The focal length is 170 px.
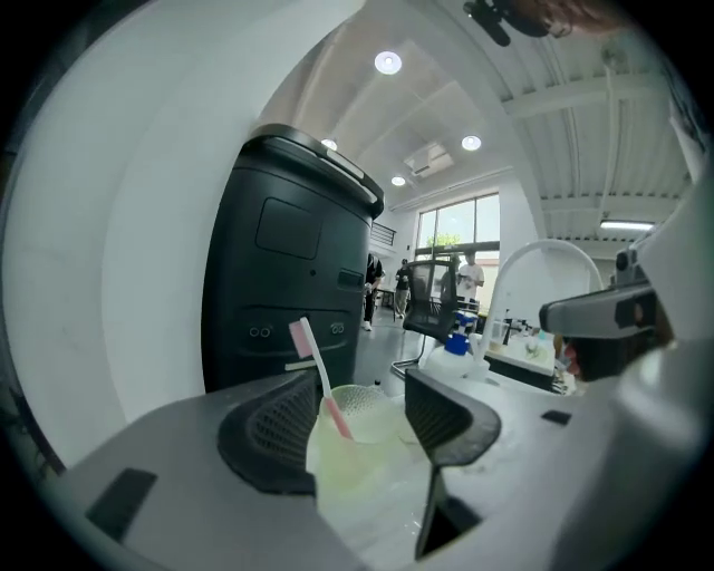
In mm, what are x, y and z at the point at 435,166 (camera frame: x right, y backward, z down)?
(2489, -4500, -3831)

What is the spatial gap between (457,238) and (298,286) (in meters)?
5.85

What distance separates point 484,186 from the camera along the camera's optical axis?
3871mm

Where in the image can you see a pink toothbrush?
(337, 417)

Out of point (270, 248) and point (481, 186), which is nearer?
point (270, 248)

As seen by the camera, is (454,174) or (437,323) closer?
(437,323)

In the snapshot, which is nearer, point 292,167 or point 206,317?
point 206,317

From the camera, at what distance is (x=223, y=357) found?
303 millimetres

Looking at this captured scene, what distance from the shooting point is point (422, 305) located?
56.51 inches

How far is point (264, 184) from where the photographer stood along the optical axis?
0.33 m

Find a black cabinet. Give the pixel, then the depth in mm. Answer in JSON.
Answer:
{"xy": [291, 280], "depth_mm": 398}

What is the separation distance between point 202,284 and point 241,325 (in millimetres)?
128

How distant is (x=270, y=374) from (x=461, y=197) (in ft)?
20.70

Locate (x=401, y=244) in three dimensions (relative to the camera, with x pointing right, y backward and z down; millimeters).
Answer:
(1716, -6571, -1628)

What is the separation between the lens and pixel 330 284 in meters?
0.48

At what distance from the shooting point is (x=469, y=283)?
2.33m

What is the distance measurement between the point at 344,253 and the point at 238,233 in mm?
293

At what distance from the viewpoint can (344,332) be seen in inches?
21.26

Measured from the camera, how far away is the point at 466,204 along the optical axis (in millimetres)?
4654

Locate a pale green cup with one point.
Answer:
[354, 443]
